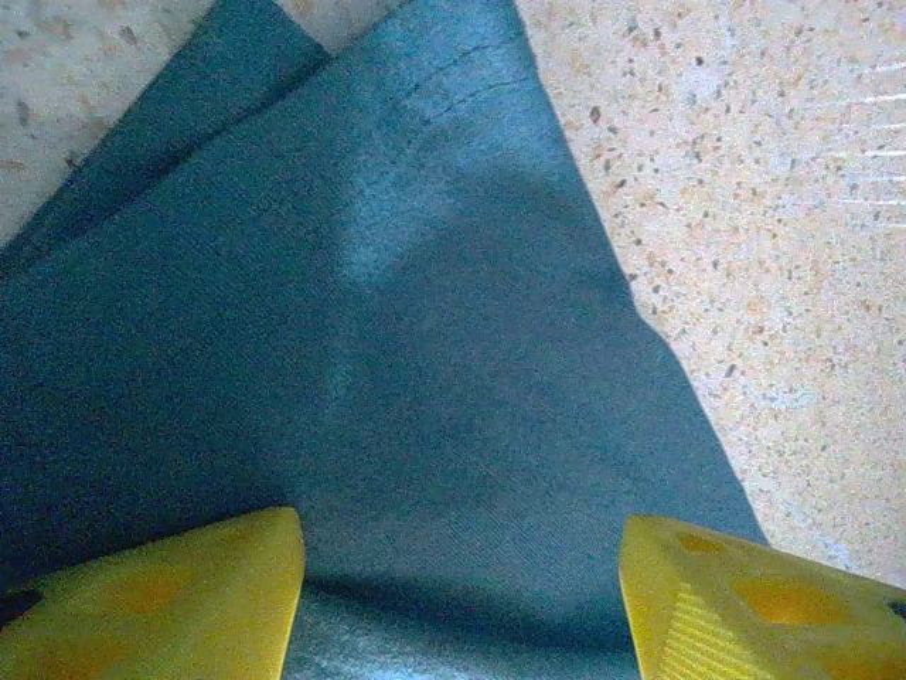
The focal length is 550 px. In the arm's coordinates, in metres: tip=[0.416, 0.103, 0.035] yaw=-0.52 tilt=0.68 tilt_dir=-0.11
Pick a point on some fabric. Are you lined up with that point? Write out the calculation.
Fabric: at (354, 312)
Where the gripper would land if lowered vertically: (399, 493)
Error right in the image ≈ -0.008 m
Error up in the image ≈ 0.037 m
Image right, in the arm's axes = (cos(yaw), sin(yaw)) = (cos(-0.52), sin(-0.52)) = (0.868, -0.497)
Image up, in the arm's axes = (-sin(yaw), cos(yaw)) = (0.497, 0.868)
Move = error right × image right + error up × image up = -0.008 × (0.868, -0.497) + 0.037 × (0.497, 0.868) = (0.011, 0.036) m
Goal = tip + move = (0.416, 0.103) + (0.011, 0.036) = (0.427, 0.139) m
Distance to move = √(0.011² + 0.036²) = 0.038 m
Lined up (within 0.02 m)? 0.038 ≥ 0.02, so no
